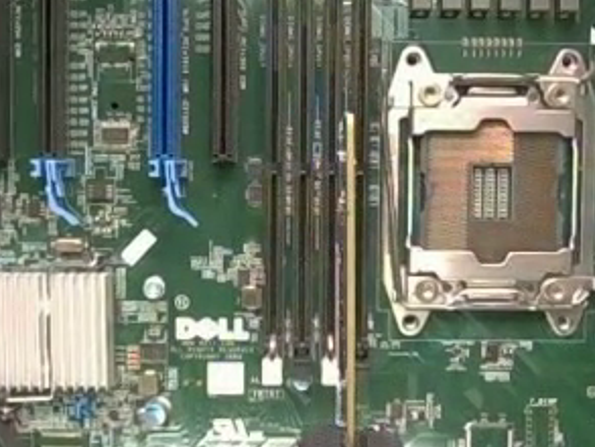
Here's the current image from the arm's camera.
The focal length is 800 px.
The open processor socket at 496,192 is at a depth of 29 cm.
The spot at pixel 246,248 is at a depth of 29 cm.
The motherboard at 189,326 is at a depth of 29 cm.
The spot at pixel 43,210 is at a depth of 29 cm.
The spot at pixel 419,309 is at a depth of 29 cm.
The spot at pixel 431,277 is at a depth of 29 cm.
